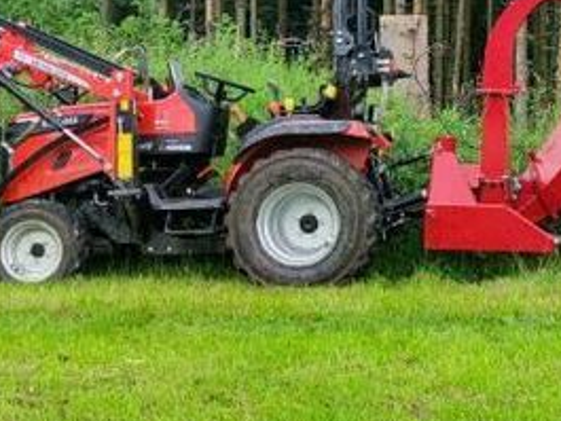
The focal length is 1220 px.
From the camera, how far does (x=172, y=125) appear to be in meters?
7.71

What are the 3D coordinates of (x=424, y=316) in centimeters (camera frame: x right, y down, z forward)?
(70, 51, 586)

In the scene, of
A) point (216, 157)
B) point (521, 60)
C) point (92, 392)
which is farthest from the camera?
point (521, 60)

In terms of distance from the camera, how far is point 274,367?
4686 mm

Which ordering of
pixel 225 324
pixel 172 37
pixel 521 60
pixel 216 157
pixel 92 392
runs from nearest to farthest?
pixel 92 392
pixel 225 324
pixel 216 157
pixel 172 37
pixel 521 60

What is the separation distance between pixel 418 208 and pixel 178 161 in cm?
159

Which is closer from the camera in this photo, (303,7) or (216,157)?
(216,157)

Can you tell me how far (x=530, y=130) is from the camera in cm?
908

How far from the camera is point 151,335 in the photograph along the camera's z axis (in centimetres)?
554

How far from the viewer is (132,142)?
753 centimetres

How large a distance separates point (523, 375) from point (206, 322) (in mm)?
2008

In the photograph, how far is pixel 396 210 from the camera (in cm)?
731

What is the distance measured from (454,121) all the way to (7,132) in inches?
127

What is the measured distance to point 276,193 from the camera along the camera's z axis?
7.31 m

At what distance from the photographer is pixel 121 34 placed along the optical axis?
1183cm

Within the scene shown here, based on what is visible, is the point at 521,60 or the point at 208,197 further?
the point at 521,60

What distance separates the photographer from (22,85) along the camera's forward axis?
317 inches

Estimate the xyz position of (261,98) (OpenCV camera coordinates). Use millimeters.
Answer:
(-138, -900, 9805)

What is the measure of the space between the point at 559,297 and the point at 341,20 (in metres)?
2.19

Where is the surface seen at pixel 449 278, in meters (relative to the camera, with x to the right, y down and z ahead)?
(1.02, 0.41, 7.24)

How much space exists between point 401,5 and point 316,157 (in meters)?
12.3

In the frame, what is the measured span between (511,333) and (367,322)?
0.74 meters

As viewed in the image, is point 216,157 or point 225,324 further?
point 216,157
